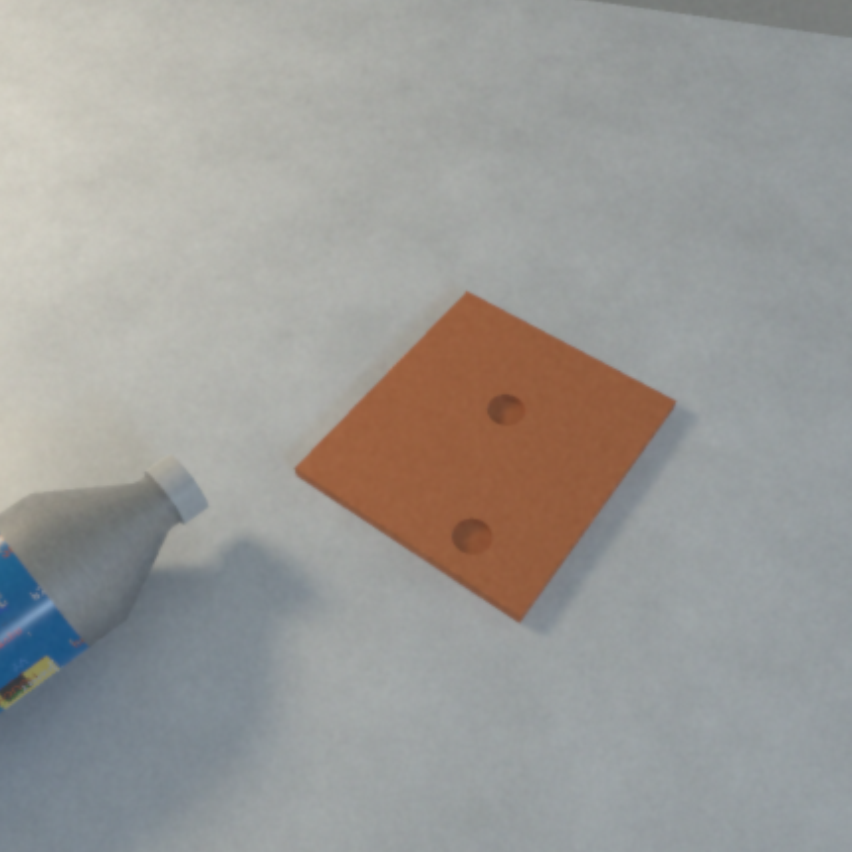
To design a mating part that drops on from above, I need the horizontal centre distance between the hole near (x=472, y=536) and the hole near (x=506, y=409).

3.0 inches

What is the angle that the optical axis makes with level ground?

54 deg

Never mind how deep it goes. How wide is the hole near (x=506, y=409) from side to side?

0.8 inches

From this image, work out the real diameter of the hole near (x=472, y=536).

0.8 inches

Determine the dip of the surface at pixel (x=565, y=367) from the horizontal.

0 deg

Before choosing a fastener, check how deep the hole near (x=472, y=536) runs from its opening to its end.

0.2 inches

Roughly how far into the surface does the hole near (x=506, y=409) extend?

0.2 inches

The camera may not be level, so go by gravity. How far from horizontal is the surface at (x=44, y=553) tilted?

19 deg

